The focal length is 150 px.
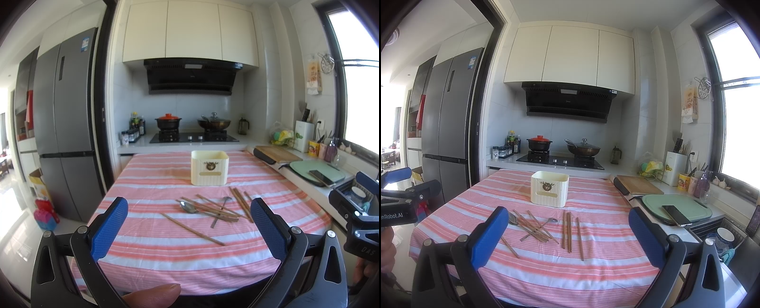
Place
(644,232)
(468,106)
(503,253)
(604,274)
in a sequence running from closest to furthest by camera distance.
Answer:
(644,232) → (604,274) → (503,253) → (468,106)

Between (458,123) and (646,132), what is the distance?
1665 millimetres

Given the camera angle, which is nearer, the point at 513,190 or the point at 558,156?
the point at 513,190

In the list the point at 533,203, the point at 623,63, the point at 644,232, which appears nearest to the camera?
the point at 644,232

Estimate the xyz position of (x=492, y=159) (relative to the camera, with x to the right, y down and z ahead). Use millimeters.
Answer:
(-656, -37, 1139)

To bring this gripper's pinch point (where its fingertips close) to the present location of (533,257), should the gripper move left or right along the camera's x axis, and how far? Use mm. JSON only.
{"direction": "left", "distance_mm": 94}

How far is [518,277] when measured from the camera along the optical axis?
251mm

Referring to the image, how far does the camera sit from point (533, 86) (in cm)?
117.0

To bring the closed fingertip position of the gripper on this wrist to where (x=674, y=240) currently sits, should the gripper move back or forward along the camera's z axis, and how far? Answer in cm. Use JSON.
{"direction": "back", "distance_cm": 6.8}

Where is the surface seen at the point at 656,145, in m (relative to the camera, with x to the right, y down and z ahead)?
(0.776, -0.164, 1.104)

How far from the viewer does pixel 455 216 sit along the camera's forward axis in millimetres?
405

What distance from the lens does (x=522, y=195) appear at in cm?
69.3

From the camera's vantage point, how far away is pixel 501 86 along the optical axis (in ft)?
3.717

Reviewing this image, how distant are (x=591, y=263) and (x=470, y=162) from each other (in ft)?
3.800

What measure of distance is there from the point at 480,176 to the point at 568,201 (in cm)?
81.7

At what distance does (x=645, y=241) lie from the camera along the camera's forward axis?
0.262ft

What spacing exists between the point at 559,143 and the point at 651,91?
3.745 ft

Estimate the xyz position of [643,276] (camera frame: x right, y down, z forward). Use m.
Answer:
(0.203, 0.300, 0.261)

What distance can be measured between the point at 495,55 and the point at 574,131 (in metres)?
1.157

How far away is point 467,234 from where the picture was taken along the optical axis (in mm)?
342

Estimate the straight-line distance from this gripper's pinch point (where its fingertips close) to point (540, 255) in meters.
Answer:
0.309

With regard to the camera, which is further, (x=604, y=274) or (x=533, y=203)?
(x=533, y=203)

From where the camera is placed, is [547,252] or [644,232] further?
[547,252]

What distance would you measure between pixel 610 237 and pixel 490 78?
1.296 m

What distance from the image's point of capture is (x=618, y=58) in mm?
1096

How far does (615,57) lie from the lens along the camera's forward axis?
3.593 feet

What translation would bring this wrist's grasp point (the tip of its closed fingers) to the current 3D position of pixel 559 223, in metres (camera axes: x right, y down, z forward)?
(-0.035, 0.186, 0.389)
